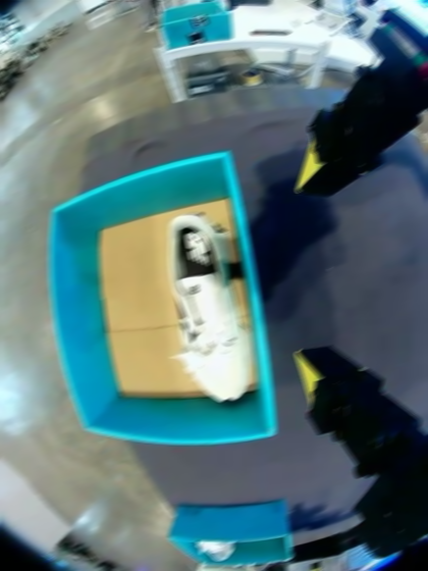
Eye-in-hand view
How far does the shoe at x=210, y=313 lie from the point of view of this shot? Looks like 268 mm.
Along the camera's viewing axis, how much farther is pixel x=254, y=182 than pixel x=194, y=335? Pixel x=254, y=182 sits 81 mm further back.
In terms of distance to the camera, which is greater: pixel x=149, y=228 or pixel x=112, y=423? Pixel x=149, y=228 is more distant.
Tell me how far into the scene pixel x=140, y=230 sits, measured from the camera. That's 389 mm.
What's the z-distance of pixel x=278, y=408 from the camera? I'd estimate 351 mm.
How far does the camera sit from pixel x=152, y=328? Roughly 381 mm.
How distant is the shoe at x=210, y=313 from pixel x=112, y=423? roughly 253 mm
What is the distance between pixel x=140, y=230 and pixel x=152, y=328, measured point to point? About 187 mm, straight-line.
